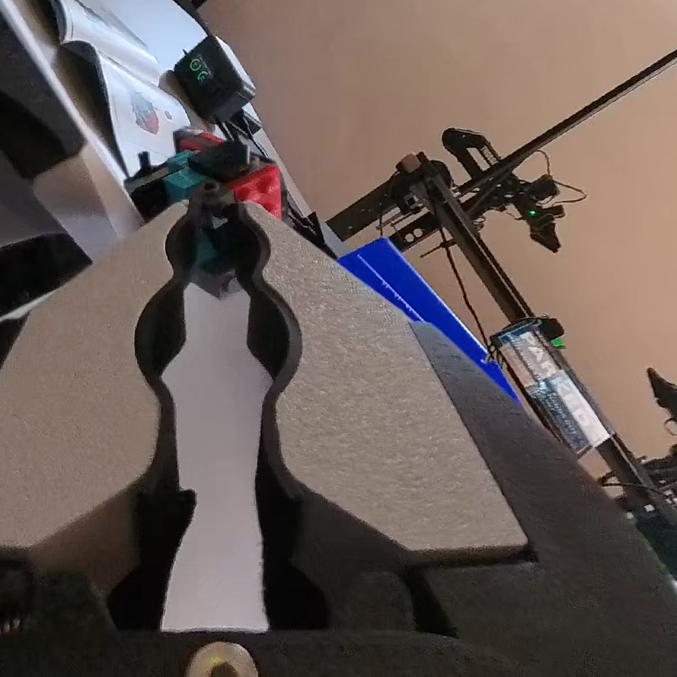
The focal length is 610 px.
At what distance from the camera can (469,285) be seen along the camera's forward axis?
2.789 metres

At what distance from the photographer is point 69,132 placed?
10.8cm

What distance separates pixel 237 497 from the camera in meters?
0.312

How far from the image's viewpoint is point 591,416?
63.42 inches

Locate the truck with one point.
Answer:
(202, 168)

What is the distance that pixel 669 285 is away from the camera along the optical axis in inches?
103.40

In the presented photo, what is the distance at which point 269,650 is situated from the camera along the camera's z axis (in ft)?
0.185

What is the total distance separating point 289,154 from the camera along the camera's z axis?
306.8 centimetres
